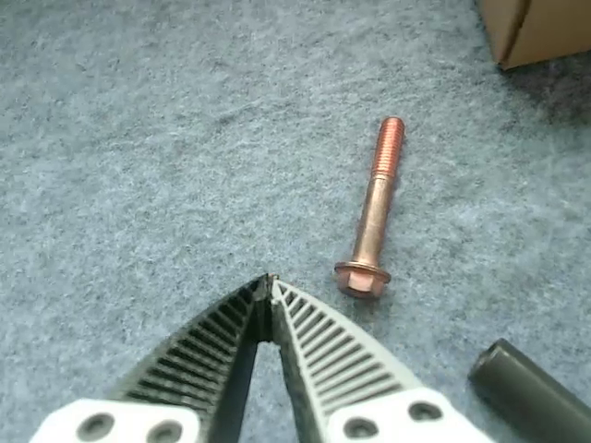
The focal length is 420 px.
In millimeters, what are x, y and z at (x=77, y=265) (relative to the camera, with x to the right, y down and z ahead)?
(-100, 20, 192)

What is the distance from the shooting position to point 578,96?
0.162 meters

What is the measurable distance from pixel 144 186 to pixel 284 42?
0.320 feet

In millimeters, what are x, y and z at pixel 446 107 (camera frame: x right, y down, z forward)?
(63, -48, 174)

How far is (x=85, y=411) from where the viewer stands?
0.074m

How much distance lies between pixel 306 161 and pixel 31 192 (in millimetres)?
143

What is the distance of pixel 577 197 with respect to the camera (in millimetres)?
151

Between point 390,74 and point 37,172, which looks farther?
point 37,172

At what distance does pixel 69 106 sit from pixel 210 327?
18.1 cm

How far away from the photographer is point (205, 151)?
0.640 feet

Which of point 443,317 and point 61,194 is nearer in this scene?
point 443,317

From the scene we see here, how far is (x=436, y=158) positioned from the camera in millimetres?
168

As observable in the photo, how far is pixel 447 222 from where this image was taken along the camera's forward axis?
0.158 m

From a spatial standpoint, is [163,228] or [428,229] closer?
[428,229]

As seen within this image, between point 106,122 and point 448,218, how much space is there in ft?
0.568

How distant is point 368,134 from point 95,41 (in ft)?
0.557

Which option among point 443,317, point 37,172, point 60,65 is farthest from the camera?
point 60,65

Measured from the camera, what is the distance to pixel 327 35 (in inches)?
7.87

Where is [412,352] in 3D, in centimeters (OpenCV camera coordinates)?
(4.1, 4.6, 14.7)

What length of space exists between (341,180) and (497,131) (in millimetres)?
64

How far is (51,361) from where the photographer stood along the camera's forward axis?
179 mm

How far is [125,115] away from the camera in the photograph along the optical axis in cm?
21.4

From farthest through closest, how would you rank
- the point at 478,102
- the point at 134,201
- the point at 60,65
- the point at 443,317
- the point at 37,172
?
the point at 60,65, the point at 37,172, the point at 134,201, the point at 478,102, the point at 443,317
